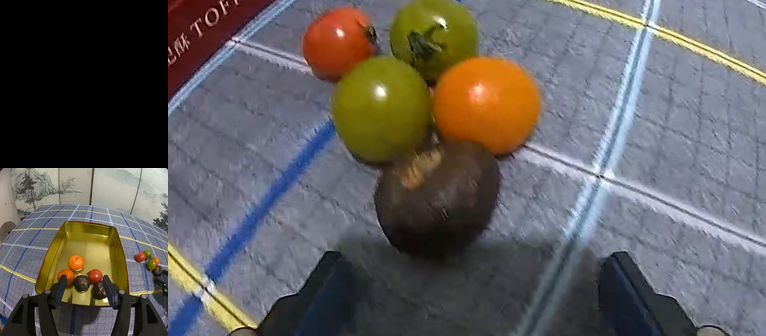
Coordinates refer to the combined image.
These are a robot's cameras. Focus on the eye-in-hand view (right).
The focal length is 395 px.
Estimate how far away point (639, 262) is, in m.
0.121
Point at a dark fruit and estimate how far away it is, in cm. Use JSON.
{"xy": [437, 199], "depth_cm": 10.5}
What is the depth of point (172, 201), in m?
0.132
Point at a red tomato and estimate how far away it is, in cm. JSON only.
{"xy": [339, 40], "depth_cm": 15.4}
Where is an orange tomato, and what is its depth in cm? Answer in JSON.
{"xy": [485, 101], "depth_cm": 12.5}
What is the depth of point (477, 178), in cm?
10.9
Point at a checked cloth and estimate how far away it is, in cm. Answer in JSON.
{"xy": [703, 166], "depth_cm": 14.3}
